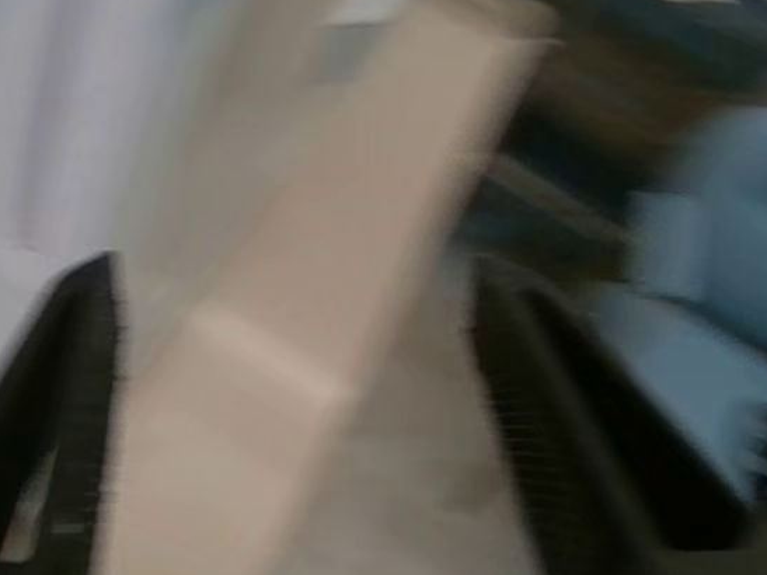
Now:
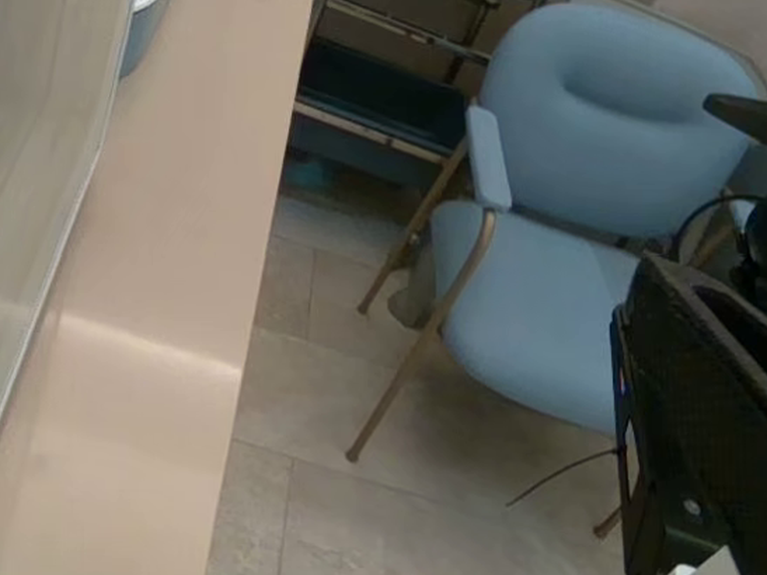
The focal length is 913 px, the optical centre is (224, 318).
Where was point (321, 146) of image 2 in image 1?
[508, 203]
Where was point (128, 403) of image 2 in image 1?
[256, 357]
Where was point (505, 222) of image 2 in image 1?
[678, 318]
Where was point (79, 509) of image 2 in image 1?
[192, 430]
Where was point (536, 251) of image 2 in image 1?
[697, 350]
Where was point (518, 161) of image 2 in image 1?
[713, 258]
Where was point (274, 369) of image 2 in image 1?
[401, 404]
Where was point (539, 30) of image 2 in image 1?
[754, 130]
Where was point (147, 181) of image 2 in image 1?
[321, 178]
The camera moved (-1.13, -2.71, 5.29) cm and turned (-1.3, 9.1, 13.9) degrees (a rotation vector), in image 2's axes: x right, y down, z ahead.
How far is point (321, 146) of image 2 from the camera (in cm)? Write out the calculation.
Same point in image 1: (508, 203)
Lens distortion: small
Without the rotation = (508, 203) rotated by (1.3, -9.1, -13.9) degrees = (320, 140)
Parallax in y = 140 − 146 = -6 px, too small to triangulate
Depth by eye ≈ 226.2 cm
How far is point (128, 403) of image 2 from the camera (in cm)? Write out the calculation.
Same point in image 1: (256, 357)
Lens distortion: small
Without the rotation = (256, 357) rotated by (1.3, -9.1, -13.9) degrees = (118, 345)
Parallax in y = 345 − 403 = -58 px
Pixels from centre = 345 − 318 = 27 px
Depth = (focal length × move down − pixels from centre × move ahead) / parallax = (913 × (-2.71) − 27 × 5.29) / (-58) = (-2474.23 − 142.83) / (-58) = -2617.06 / (-58) = 45.1 cm
